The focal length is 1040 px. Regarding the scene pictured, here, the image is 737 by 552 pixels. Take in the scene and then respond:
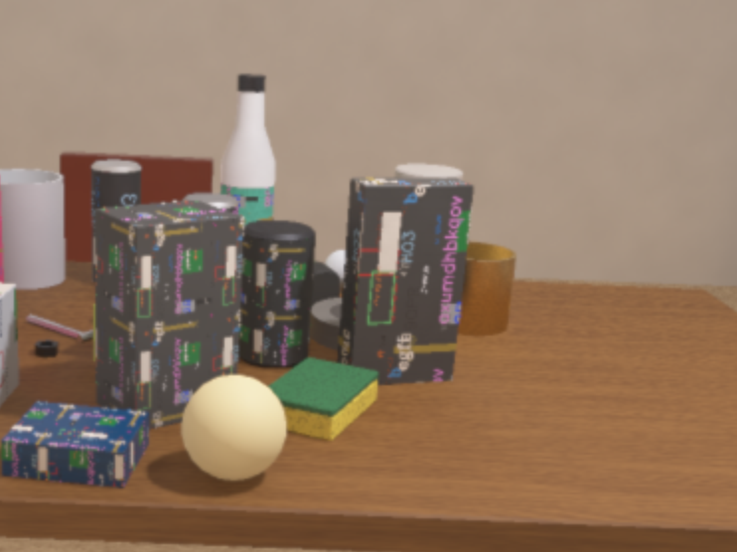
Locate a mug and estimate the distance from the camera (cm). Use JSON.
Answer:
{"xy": [32, 227], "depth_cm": 107.8}

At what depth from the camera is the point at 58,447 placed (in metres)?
0.66

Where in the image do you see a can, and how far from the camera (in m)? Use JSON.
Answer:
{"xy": [277, 292], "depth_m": 0.892}

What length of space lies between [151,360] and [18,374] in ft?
0.49

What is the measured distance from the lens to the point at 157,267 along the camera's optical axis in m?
0.73

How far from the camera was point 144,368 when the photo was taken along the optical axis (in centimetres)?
74.8

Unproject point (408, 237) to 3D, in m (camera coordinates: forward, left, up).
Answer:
(0.866, -0.032, 0.032)

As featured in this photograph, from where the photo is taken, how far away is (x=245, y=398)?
0.67 meters

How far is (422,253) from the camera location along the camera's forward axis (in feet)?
2.87

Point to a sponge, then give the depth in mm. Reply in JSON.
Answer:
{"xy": [324, 396], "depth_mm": 791}

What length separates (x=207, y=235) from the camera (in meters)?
0.76

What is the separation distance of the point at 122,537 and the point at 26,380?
0.24 metres

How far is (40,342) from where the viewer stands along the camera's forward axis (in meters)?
0.90

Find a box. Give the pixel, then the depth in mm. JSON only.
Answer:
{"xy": [76, 445], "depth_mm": 665}

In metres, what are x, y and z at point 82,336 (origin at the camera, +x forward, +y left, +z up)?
(0.939, 0.264, -0.055)

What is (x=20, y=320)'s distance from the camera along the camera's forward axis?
0.99 metres

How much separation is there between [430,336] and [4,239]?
1.576 feet
